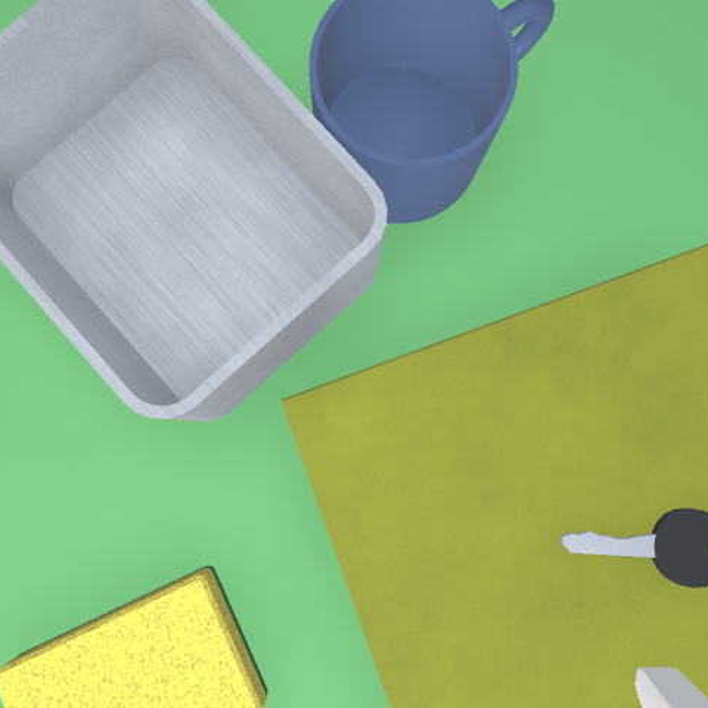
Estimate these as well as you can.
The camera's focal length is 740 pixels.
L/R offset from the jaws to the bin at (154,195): left: 8.3 centimeters
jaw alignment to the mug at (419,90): right: 5.1 centimeters and up: 10.0 centimeters
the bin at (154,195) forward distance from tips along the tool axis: 28.9 centimeters
